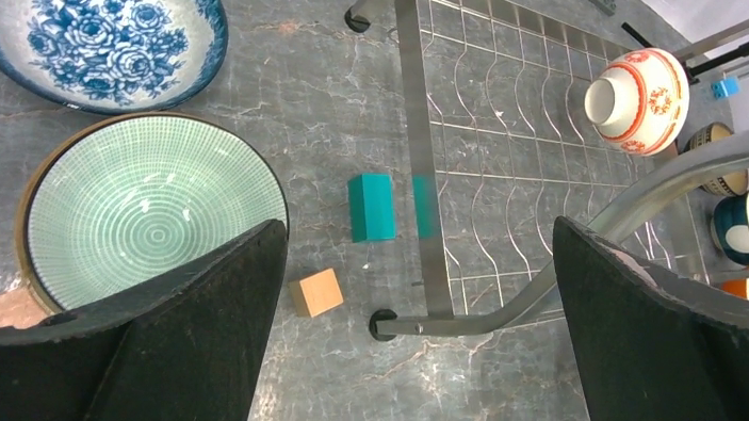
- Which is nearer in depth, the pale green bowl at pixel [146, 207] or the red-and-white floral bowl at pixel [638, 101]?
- the pale green bowl
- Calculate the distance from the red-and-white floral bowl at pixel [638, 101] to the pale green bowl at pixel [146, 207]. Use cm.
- about 42.3 cm
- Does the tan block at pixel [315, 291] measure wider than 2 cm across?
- yes
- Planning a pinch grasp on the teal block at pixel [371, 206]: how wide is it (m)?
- about 0.033 m
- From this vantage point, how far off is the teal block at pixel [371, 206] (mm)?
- about 344 mm
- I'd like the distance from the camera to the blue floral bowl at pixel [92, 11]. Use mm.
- about 278 mm
